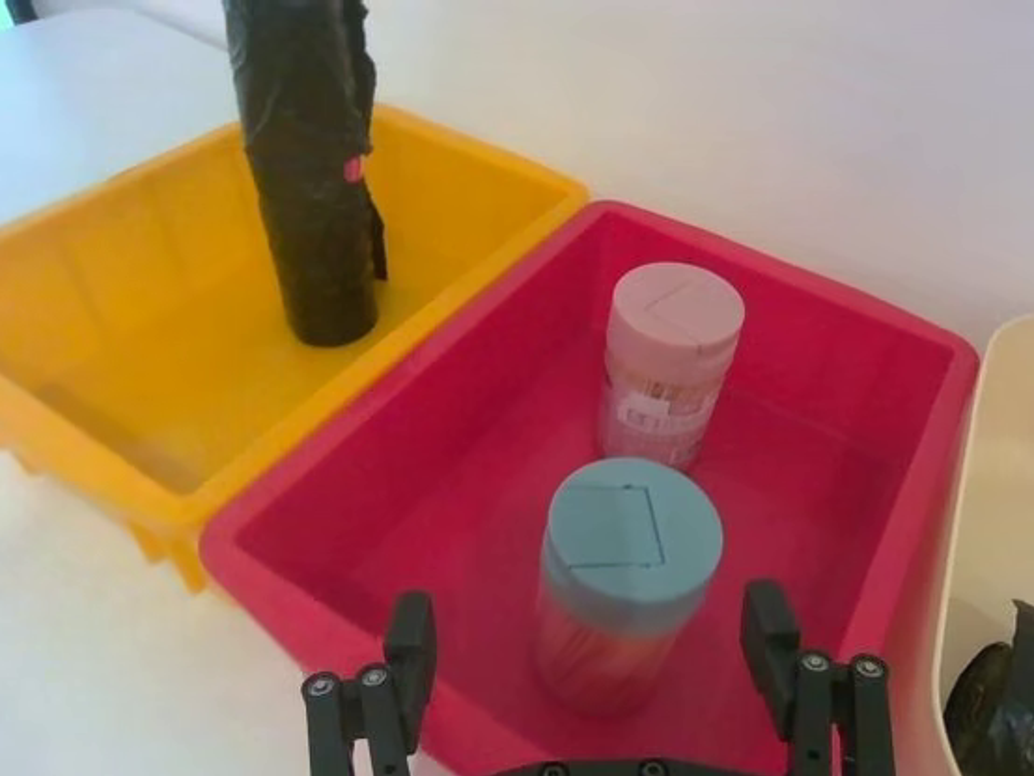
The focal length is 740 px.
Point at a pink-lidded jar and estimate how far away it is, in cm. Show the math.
Pixel: (678, 316)
Endpoints: (608, 352), (725, 375)
Apparent size = sqrt((725 - 608)**2 + (375 - 352)**2) = 119 px
Actual size ~ 4.5 cm
Depth = focal length * actual size / apparent size = 740 * 4.5 / 119 = 28.0 cm
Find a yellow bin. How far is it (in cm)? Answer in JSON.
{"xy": [131, 359], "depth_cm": 34.1}
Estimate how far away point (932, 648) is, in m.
0.193
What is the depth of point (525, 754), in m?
0.177
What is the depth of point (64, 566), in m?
0.272
